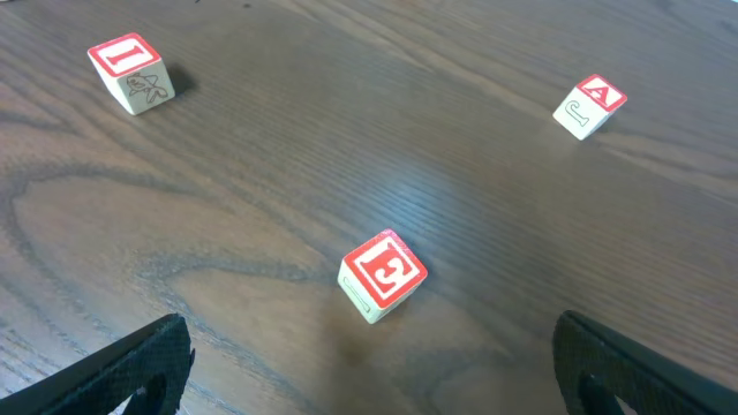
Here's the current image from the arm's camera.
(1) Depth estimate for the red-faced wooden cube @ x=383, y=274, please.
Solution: 17.2cm
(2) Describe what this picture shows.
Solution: Three small red and white lettered blocks sit spread out on a brown wood-grain surface, with two dark gripper fingers at the bottom corners.
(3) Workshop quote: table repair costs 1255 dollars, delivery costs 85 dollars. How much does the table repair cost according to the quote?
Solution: 1255 dollars
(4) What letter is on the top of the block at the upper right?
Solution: The letter A
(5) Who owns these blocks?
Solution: The photo can't tell us who owns them.
